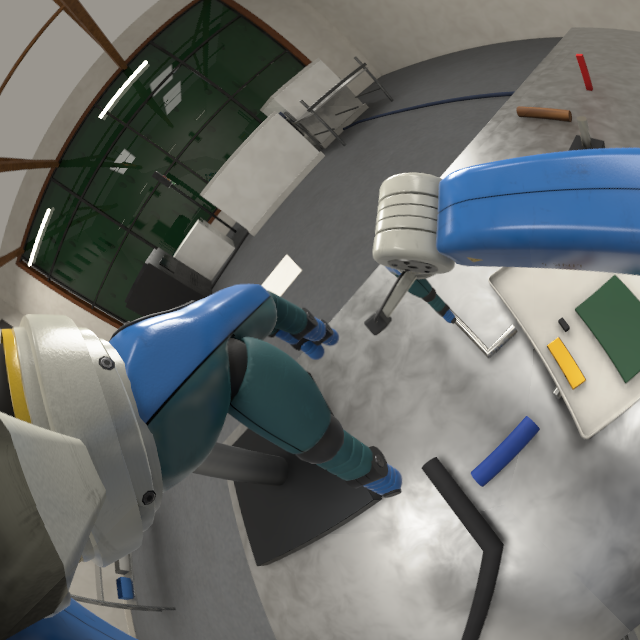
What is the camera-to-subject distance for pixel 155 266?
12.739ft

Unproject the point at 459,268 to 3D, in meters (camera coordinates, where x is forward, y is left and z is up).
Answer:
(0.492, -0.280, 0.103)

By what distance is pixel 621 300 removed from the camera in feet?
0.71

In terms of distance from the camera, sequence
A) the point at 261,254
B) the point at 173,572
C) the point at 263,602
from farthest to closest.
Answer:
the point at 261,254 → the point at 173,572 → the point at 263,602

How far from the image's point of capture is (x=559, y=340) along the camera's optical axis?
283 millimetres

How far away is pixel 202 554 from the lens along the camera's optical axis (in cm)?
172.9

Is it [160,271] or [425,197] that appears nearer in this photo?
[425,197]

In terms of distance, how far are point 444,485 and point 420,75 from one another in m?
6.45

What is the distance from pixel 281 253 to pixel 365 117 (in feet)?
11.16

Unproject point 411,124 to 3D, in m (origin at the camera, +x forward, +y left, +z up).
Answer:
(2.780, -1.192, 2.548)

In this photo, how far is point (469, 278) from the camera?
465mm

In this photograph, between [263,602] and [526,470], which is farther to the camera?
[263,602]

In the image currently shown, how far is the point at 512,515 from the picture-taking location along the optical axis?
0.767 feet

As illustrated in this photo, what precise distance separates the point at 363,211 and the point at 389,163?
0.78m

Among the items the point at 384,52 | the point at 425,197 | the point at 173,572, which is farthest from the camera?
the point at 384,52

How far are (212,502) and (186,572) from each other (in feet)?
3.49

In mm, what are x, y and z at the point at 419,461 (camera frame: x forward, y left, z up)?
(376, -159, -226)

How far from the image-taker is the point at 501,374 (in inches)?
13.74

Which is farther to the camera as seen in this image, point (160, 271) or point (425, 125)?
point (160, 271)

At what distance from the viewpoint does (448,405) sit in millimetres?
390

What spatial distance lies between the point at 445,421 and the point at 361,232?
86.55 inches

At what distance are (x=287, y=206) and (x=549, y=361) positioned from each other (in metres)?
4.48

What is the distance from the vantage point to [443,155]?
2.04m
